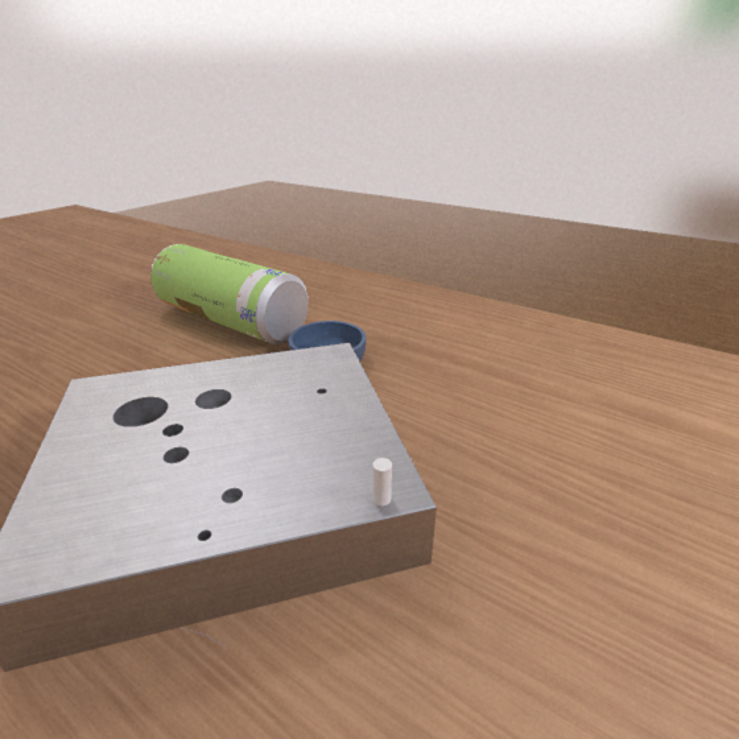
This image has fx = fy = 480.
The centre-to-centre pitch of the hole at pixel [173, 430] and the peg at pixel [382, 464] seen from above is 10.4 cm.
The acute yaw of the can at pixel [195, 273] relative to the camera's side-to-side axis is 36°.
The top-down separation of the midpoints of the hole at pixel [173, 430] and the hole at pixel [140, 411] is 2.5 cm.
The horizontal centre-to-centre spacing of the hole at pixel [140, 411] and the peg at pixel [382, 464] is 12.9 cm.
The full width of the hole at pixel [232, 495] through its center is 0.8 cm.
